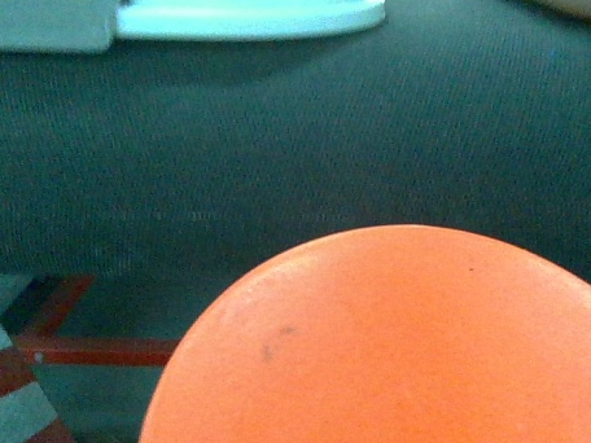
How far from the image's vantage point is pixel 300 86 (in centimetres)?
17.7

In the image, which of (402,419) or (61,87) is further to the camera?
(61,87)

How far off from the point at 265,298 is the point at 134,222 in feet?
0.327

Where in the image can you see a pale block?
(12, 9)

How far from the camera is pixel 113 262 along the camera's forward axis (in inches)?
6.64

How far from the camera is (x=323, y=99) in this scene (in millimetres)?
172

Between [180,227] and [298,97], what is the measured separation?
0.056m

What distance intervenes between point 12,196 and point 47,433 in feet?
2.238

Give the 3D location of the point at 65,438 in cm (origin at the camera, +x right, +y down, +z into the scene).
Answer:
(-34.0, 32.2, 75.9)

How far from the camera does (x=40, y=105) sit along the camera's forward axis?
170 millimetres

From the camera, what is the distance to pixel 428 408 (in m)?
0.062

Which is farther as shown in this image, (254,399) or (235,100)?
(235,100)

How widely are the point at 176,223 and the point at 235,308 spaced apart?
93 millimetres

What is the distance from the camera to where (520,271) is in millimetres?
77

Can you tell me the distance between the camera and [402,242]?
0.082m

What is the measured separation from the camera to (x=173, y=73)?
0.180 meters

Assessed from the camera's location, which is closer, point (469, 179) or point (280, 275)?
point (280, 275)

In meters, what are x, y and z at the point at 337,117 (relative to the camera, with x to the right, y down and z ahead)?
(0.013, -0.033, 0.168)
